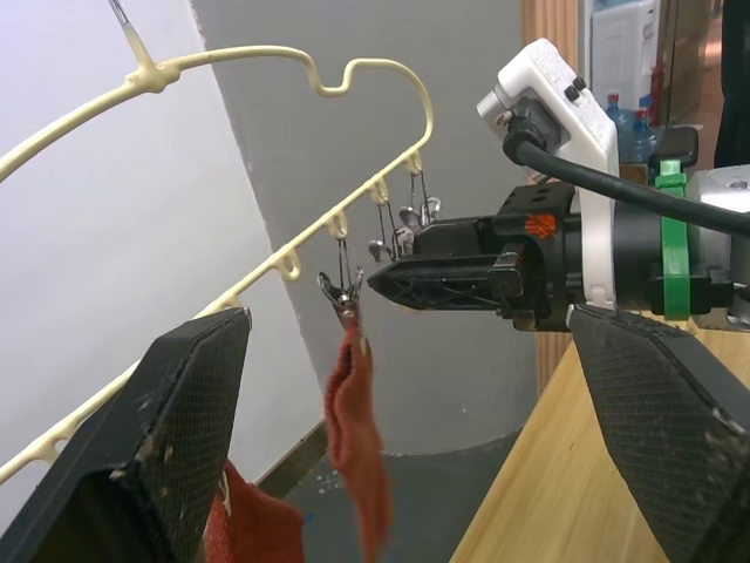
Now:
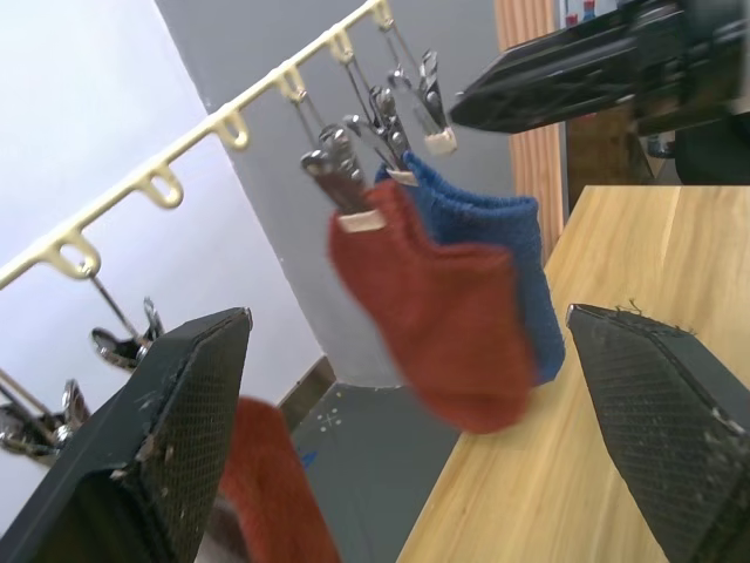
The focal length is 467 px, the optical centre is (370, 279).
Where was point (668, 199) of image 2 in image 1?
hidden
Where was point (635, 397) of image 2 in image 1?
on the gripper
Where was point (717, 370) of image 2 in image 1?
on the gripper
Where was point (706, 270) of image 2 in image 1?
hidden
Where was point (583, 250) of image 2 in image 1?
hidden
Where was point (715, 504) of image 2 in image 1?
on the gripper
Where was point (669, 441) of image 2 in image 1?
on the gripper
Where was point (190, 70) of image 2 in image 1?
[235, 136]
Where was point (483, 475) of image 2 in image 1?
out of view
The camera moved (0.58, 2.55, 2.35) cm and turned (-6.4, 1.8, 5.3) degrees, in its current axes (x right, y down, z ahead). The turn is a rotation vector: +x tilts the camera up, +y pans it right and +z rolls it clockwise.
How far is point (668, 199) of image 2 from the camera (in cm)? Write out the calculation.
In image 1: hidden, so can't triangulate
Depth ≈ 48.6 cm
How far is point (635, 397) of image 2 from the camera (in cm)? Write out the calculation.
In image 1: it moves with the camera, so can't triangulate
Depth ≈ 8.0 cm
